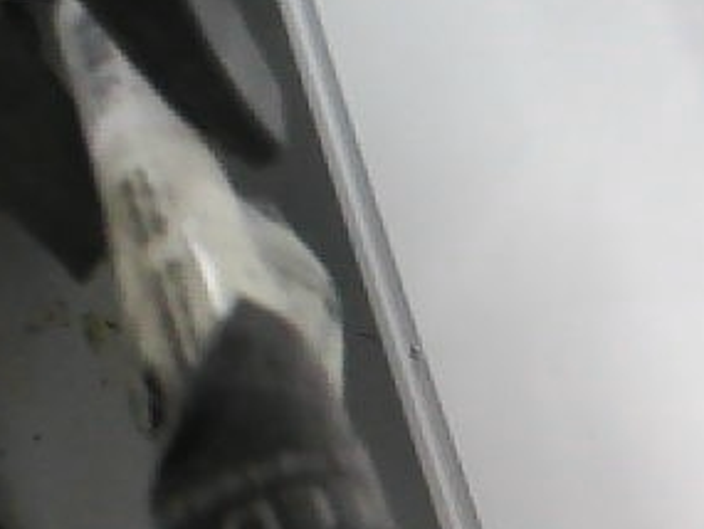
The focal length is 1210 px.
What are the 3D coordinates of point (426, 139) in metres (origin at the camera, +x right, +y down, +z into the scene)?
(0.027, -0.046, 0.447)

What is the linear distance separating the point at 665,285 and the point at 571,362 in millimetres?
44

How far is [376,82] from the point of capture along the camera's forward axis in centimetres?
46.6

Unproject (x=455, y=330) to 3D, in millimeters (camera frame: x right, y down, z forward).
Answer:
(37, 23, 434)

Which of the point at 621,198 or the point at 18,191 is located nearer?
the point at 18,191

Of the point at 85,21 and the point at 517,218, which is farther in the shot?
the point at 517,218

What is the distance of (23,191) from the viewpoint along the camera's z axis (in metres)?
0.16

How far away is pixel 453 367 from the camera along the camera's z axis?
17.11 inches

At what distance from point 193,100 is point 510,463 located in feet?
0.93

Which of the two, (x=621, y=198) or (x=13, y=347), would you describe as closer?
(x=621, y=198)

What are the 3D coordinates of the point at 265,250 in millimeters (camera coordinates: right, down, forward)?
(-10, -2, 141)

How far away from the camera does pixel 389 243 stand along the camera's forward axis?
1.507ft

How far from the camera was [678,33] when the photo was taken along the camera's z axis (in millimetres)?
372

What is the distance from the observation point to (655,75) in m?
0.38

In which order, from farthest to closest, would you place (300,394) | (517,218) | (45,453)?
(45,453)
(517,218)
(300,394)

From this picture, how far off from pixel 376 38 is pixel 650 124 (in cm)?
12.9

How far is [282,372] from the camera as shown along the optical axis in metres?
0.12

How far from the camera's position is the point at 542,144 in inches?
16.09

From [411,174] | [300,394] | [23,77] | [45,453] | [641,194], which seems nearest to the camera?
[300,394]

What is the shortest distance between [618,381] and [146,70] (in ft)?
0.86

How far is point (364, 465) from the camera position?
0.382 feet

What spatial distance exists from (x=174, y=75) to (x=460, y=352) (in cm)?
29.2

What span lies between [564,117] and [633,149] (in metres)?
0.03
